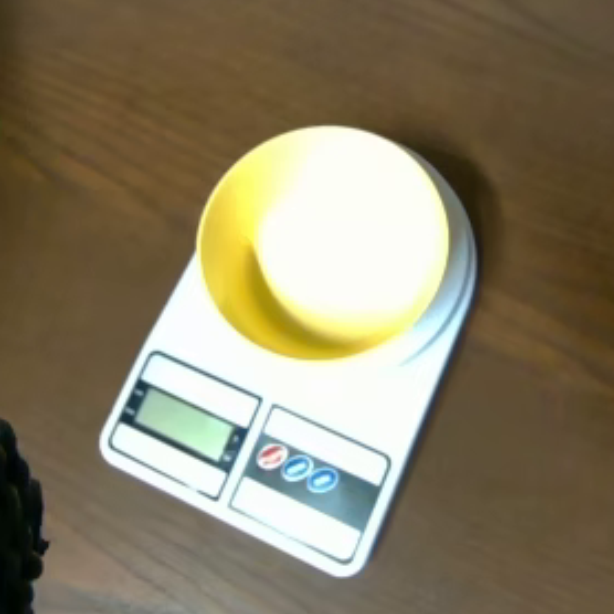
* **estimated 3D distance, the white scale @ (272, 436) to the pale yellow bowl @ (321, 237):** 10.5cm.
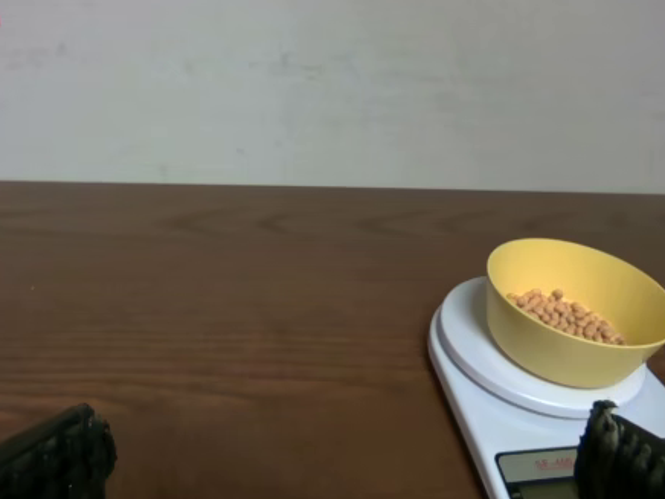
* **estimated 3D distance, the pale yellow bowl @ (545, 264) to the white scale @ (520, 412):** 12.0cm.
